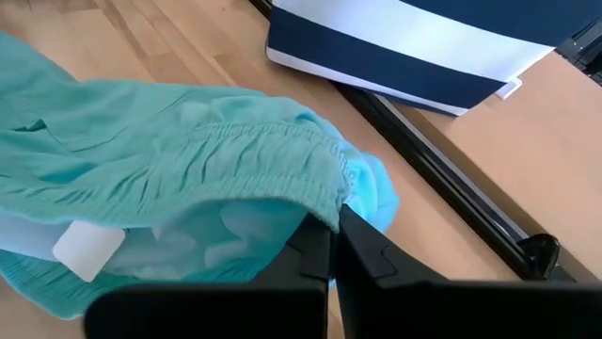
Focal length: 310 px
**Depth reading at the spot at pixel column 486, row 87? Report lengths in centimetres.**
Roughly 44.2 cm from the viewpoint.

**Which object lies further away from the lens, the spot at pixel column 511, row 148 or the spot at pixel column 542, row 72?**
The spot at pixel column 542, row 72, it's more distant.

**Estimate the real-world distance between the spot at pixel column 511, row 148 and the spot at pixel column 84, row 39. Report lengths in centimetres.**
Around 66.9 cm, point to point.

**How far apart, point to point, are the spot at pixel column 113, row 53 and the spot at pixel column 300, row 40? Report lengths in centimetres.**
They're about 24.2 cm apart.

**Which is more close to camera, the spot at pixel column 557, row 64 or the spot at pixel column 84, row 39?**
Pretty sure it's the spot at pixel column 84, row 39.

